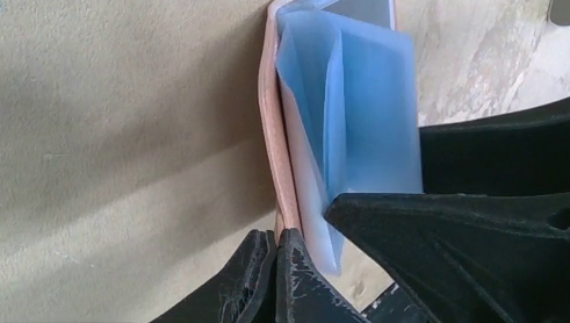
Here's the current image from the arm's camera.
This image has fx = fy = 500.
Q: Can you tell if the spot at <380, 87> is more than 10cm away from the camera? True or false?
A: True.
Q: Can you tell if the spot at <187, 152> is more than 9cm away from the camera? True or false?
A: True.
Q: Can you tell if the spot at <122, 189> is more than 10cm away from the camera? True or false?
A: True.
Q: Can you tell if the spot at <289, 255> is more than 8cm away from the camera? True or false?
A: True.
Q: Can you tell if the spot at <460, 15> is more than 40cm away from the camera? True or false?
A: False.
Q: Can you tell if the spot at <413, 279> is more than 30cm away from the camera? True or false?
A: False.
